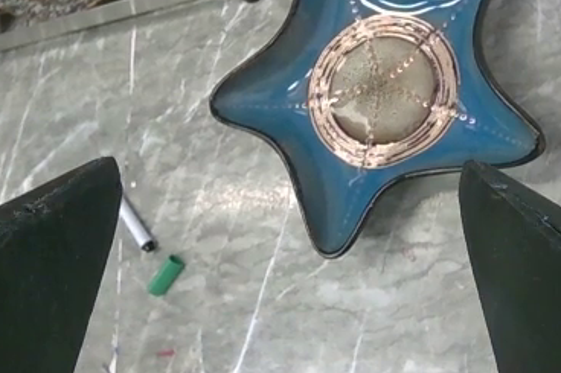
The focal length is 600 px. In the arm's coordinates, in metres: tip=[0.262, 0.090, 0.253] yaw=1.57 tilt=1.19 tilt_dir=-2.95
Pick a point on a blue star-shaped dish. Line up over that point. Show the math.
Blue star-shaped dish: at (372, 90)
Spot straight below the gripper: (480, 231)
Offset right in the image: about -0.062 m
Offset up in the image: about 0.094 m
Image right, in the arm's axes = (cos(yaw), sin(yaw)) = (cos(1.57), sin(1.57)) = (0.001, 1.000)
Image up, in the arm's axes = (-sin(yaw), cos(yaw)) = (-1.000, 0.001)
Move = offset right * image right + offset up * image up = -0.062 * (0.001, 1.000) + 0.094 * (-1.000, 0.001) = (-0.094, -0.062) m
New position = tip + move = (0.262, 0.090) + (-0.094, -0.062) = (0.168, 0.028) m
Distance to move = sqrt((-0.094)^2 + (-0.062)^2) = 0.113 m
Lined up to begin with (within 0.02 m)? 0.113 >= 0.02, so no
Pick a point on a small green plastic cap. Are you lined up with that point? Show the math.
Small green plastic cap: at (171, 268)
Spot straight below the gripper: (480, 231)
Offset right in the image: about -0.222 m
Offset up in the image: about -0.021 m
Image right, in the arm's axes = (cos(yaw), sin(yaw)) = (cos(1.57), sin(1.57)) = (0.001, 1.000)
Image up, in the arm's axes = (-sin(yaw), cos(yaw)) = (-1.000, 0.001)
Move = offset right * image right + offset up * image up = -0.222 * (0.001, 1.000) + (-0.021) * (-1.000, 0.001) = (0.021, -0.222) m
New position = tip + move = (0.262, 0.090) + (0.021, -0.222) = (0.283, -0.132) m
Distance to move = sqrt(0.021^2 + (-0.222)^2) = 0.223 m
Lined up (within 0.02 m)? 0.223 >= 0.02, so no
